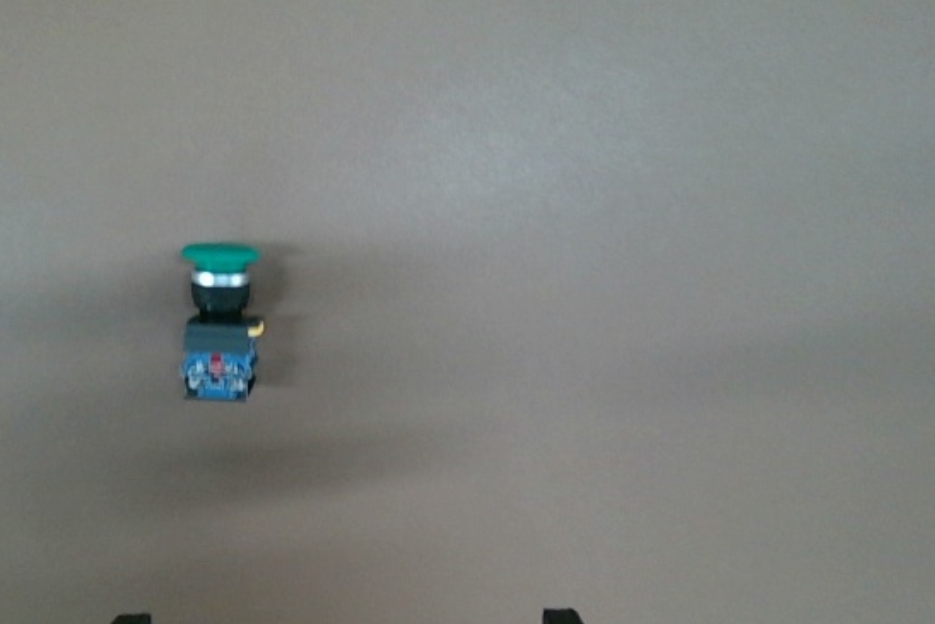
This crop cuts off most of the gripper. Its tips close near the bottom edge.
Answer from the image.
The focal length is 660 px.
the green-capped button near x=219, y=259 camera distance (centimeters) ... 33.0
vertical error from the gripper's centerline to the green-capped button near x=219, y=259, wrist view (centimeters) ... up 10.1
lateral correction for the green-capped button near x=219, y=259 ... left
